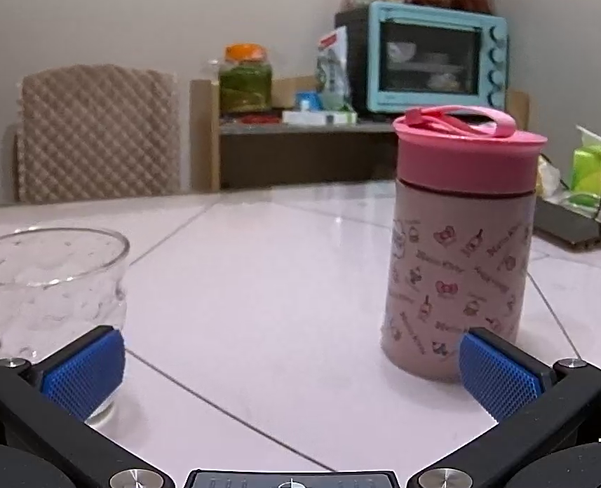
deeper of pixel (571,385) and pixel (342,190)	pixel (342,190)
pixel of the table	(275,273)
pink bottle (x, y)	(457,273)
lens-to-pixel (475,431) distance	24.8 cm
